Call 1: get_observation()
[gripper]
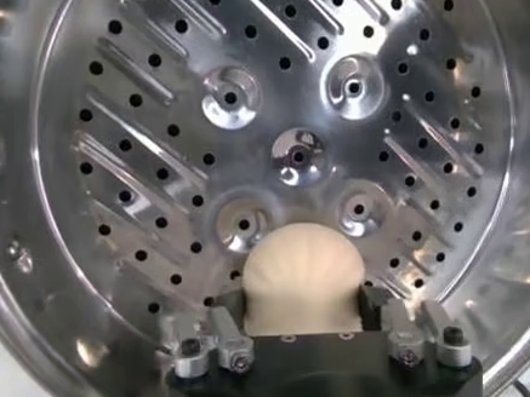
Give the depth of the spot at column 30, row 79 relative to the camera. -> The depth is 8 inches.
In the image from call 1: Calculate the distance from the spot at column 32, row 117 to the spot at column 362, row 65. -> It comes to 7 inches.
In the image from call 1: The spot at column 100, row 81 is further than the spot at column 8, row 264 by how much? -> Roughly 2 inches.
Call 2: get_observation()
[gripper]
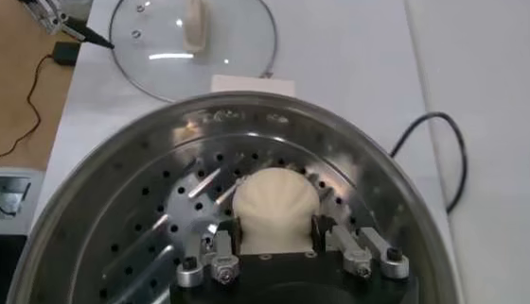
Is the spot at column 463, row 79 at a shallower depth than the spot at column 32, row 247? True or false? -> False.
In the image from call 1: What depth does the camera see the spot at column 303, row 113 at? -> Looks like 9 inches.
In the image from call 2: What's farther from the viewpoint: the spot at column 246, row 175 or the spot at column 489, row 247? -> My answer is the spot at column 489, row 247.
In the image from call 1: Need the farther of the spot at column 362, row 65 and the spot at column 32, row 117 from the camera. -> Probably the spot at column 362, row 65.
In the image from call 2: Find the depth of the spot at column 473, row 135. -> I'd estimate 18 inches.
